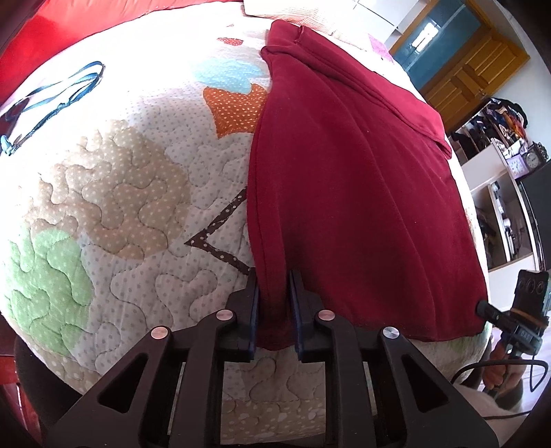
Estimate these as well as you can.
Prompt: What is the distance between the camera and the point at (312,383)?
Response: The camera is 109 millimetres from the point at (312,383).

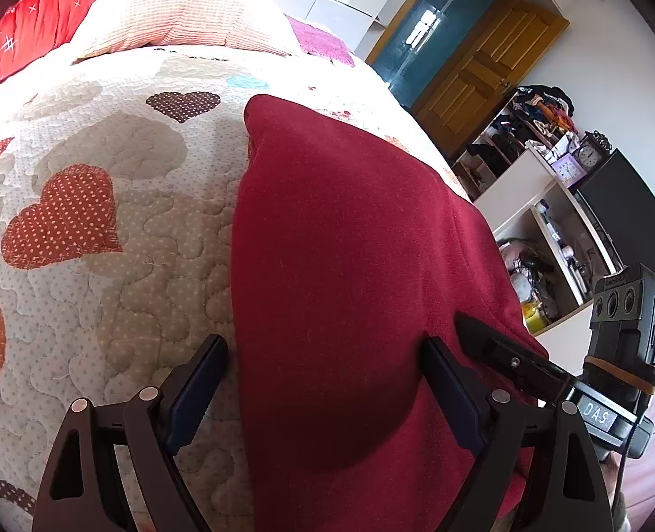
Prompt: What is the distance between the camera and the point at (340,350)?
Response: The camera is 91 millimetres from the point at (340,350).

